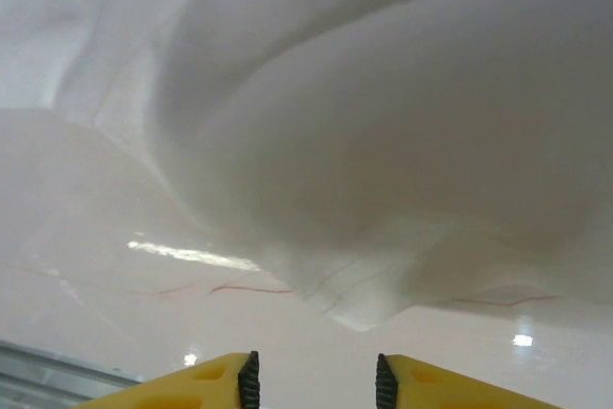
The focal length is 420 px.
**How far to the side of the end effector does the white cloth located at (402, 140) lie, in mm? Answer in a sentence.**
That's 16 mm right.

**How far away along the pointing direction is the white cloth from the gripper fingertips, in mm? Tell me briefly.**
8 mm in the pointing direction.

